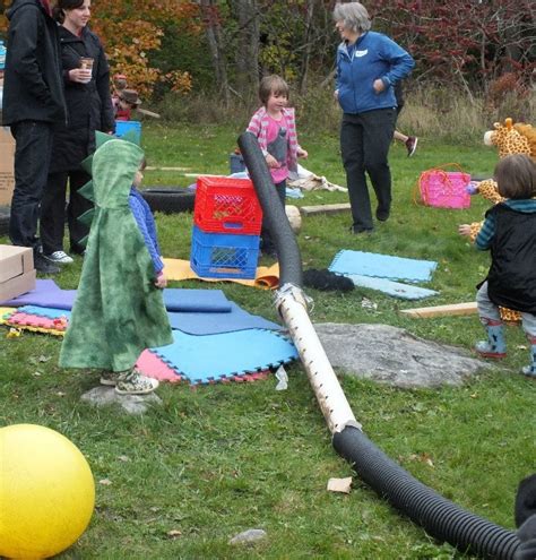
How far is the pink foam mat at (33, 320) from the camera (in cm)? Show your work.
Opposite edges: (6, 319), (67, 325)
Physical span ≈ 39.3 cm
Apparent span = √((67 - 6)² + (325 - 319)²) = 61 px
Focal length ≈ 1020 px
Distance = focal length · physical span / apparent span = 1020 · 39.3 / 61 = 657.1 cm
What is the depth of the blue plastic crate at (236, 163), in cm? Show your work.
Opposite edges: (233, 153), (233, 173)
Physical span ≈ 23.9 cm
Apparent span = 173 - 153 = 20 px
Distance = focal length · physical span / apparent span = 1020 · 23.9 / 20 = 1218.9 cm
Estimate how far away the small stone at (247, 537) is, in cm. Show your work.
Opposite edges: (230, 539), (266, 534)
Physical span ≈ 14.5 cm
Apparent span = √((266 - 230)² + (539 - 534)²) = 36 px
Distance = focal length · physical span / apparent span = 1020 · 14.5 / 36 = 410.8 cm
